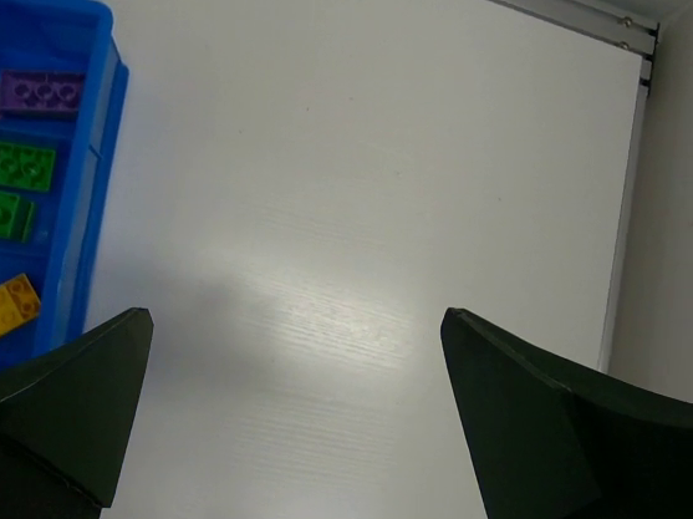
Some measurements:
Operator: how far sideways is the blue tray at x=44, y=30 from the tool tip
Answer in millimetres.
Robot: left: 183 mm
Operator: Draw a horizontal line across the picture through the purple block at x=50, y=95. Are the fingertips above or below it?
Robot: below
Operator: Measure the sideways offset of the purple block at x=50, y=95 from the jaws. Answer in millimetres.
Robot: left: 187 mm
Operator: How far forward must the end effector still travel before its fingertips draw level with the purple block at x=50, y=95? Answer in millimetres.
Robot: 247 mm
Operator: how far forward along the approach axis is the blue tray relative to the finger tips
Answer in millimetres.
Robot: 267 mm
